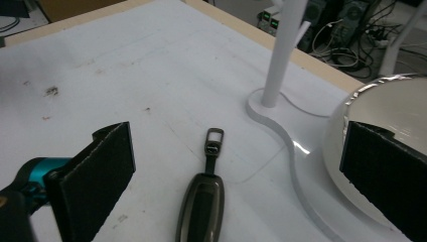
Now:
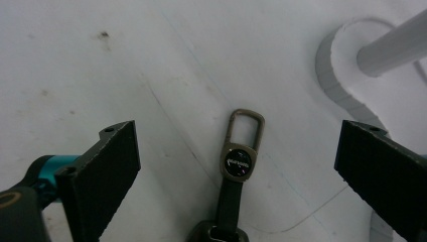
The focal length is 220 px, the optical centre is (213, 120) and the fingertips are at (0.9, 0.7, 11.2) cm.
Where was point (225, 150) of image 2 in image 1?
[206, 144]
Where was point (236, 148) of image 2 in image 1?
[211, 142]
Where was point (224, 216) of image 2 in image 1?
[207, 170]
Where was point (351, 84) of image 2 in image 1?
[262, 112]
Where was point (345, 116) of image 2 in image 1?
[265, 127]
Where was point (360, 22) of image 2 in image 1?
[260, 90]
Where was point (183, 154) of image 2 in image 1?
[186, 151]
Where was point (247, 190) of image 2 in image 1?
[220, 163]
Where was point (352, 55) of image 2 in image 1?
[259, 102]
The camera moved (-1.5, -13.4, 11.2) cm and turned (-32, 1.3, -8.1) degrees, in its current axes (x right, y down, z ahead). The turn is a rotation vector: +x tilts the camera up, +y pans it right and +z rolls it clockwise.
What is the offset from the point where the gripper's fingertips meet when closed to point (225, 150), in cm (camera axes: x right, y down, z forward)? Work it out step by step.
Same point in image 1: (206, 144)
Lens distortion: small
Without the rotation = (206, 144) rotated by (32, -1.3, 8.1) degrees = (206, 12)
Parallax in y = 12 - 150 = -138 px
Pixels from centre = 12 - 120 = -108 px
Depth = (focal length × move down - pixels from centre × move ahead) / parallax = (220 × (-13.4) - (-108) × 11.2) / (-138) = (-2948 - (-1209.6)) / (-138) = -1738.4 / (-138) = 12.6 cm
Right of the camera = (x - centre x) × depth / focal length = (225 - 213) × 12.6 / 220 = 0.7 cm
Down from the camera = (y - centre y) × depth / focal length = (150 - 120) × 12.6 / 220 = 1.7 cm
Offset = (right, down, depth) - fingertips = (0.7, 1.7, 12.6) - (0.9, 0.7, 11.2) = (-0.2, 1.0, 1.4) cm
Is that point where the fingertips would close? maybe
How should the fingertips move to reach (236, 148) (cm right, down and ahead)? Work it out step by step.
Same point in image 1: (211, 142)
Lens distortion: small
Without the rotation = (211, 142) rotated by (32, -1.3, 8.1) degrees = (212, 11)
Parallax in y = 11 - 148 = -137 px
Pixels from centre = 11 - 120 = -109 px
Depth = (focal length × move down - pixels from centre × move ahead) / parallax = (220 × (-13.4) - (-109) × 11.2) / (-137) = (-2948 - (-1220.8)) / (-137) = -1727.2 / (-137) = 12.6 cm
Right of the camera = (x - centre x) × depth / focal length = (236 - 213) × 12.6 / 220 = 1.3 cm
Down from the camera = (y - centre y) × depth / focal length = (148 - 120) × 12.6 / 220 = 1.6 cm
Offset = (right, down, depth) - fingertips = (1.3, 1.6, 12.6) - (0.9, 0.7, 11.2) = (0.4, 0.9, 1.4) cm
Is that point where the fingertips would close? maybe
